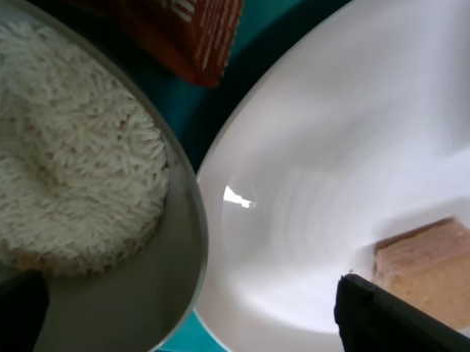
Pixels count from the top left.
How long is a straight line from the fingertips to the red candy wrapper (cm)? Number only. 7.2
